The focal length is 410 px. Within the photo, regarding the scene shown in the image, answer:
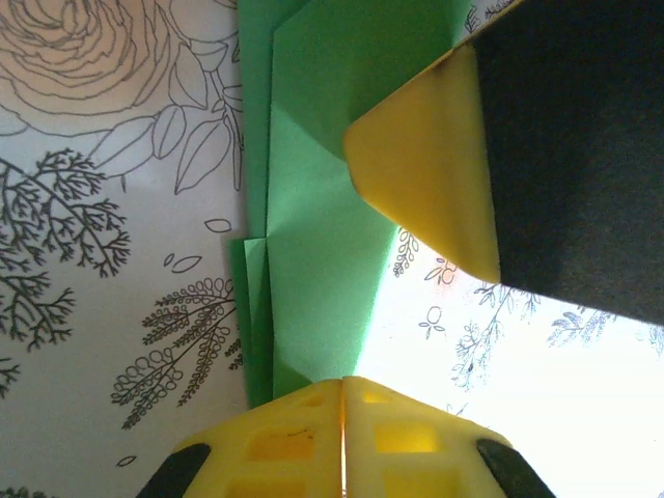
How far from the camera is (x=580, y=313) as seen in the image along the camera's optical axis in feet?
0.575

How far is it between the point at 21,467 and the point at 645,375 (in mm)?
274

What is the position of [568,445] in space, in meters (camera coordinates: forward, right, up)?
(0.176, 0.102, -0.086)

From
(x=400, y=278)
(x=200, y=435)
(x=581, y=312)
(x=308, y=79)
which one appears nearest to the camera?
(x=200, y=435)

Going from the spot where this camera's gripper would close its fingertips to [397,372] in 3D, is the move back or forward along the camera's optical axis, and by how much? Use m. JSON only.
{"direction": "forward", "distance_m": 0.023}

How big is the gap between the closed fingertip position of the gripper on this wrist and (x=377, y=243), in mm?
38

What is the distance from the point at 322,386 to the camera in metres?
0.085

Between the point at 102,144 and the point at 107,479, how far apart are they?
63 millimetres

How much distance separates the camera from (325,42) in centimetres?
9.1

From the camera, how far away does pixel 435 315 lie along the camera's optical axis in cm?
12.4

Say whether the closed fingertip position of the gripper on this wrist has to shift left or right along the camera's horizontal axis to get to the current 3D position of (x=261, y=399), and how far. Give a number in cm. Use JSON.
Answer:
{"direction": "left", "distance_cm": 1.9}

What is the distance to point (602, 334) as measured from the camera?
0.189m

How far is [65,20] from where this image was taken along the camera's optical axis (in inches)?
2.71

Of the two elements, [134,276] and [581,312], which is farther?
[581,312]

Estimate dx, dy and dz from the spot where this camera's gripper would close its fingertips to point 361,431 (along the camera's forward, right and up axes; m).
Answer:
(-0.026, 0.003, 0.004)

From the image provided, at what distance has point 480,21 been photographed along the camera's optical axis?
0.423 ft

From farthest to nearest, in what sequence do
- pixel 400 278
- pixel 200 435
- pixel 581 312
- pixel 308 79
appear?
1. pixel 581 312
2. pixel 400 278
3. pixel 308 79
4. pixel 200 435

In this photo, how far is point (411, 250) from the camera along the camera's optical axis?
11.7 centimetres

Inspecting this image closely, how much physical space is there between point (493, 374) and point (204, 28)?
13.6 centimetres

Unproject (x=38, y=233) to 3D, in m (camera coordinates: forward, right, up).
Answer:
(0.068, -0.051, 0.003)

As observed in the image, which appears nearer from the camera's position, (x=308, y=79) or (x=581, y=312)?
(x=308, y=79)

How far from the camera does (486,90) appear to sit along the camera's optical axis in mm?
51

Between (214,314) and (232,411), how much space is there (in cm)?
2.2

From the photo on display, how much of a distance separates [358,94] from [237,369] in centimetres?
6.9

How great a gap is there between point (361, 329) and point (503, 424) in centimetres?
8.3

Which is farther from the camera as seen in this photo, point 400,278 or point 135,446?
point 400,278

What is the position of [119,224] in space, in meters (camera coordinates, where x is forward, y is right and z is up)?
(0.075, -0.040, 0.005)
